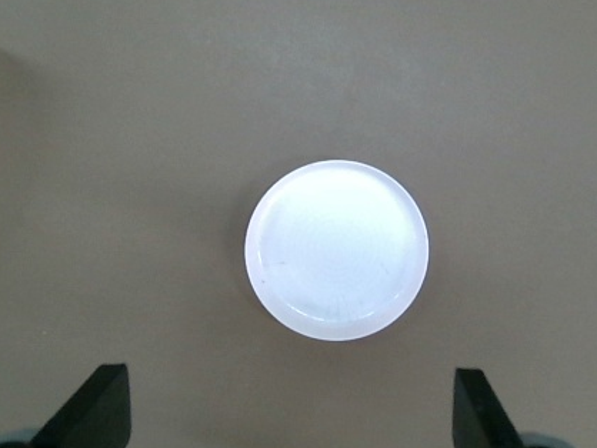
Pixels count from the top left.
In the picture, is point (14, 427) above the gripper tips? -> nope
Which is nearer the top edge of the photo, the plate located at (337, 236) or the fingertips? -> the plate located at (337, 236)
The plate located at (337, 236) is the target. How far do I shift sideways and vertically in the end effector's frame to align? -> 0.019 m to the right; 0.044 m down
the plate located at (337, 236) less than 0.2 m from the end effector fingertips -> nope
